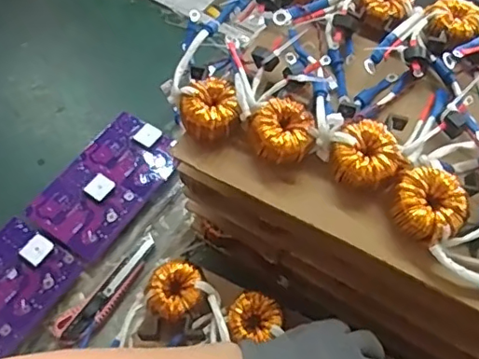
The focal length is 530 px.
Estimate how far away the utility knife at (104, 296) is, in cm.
65.7
